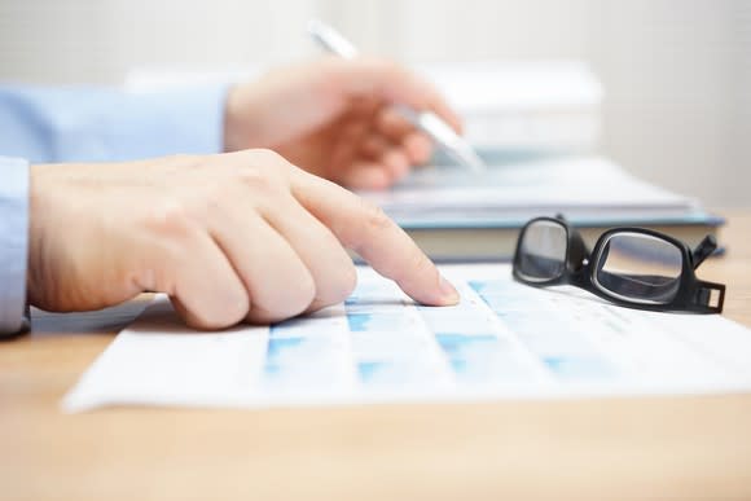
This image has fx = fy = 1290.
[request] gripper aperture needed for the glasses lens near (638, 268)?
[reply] roughly 5.0 cm
